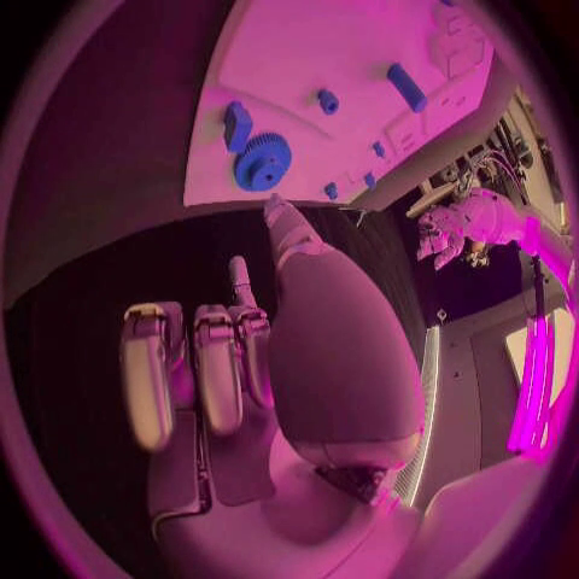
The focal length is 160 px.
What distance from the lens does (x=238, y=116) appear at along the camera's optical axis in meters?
0.08

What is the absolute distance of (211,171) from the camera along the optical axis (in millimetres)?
129

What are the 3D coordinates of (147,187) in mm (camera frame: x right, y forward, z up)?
(-124, 104, 74)

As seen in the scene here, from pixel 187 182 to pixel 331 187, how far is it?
223mm

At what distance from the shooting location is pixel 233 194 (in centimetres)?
17.5

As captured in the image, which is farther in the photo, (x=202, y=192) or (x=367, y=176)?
(x=367, y=176)

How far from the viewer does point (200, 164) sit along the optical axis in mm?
116

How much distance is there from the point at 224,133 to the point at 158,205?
9.7cm

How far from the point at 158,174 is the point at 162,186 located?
14 mm

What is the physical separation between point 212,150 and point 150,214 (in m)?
0.09

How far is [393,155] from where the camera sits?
9.01 inches

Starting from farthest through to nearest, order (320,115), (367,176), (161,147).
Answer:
(367,176)
(320,115)
(161,147)

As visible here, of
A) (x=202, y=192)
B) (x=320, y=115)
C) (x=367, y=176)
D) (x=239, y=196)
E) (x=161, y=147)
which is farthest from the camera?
(x=367, y=176)

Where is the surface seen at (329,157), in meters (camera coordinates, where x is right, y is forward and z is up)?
(0.060, 0.187, 0.143)

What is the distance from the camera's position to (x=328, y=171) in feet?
0.72

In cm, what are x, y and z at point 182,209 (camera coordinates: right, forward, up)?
(-11.5, 15.4, 7.3)

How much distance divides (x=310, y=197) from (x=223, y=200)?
0.16m

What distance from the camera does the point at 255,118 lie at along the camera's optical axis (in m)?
0.10

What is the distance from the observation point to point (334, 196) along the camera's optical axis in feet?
0.86

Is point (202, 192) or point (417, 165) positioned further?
point (417, 165)

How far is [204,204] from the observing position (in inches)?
6.50

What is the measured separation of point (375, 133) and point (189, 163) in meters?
0.23
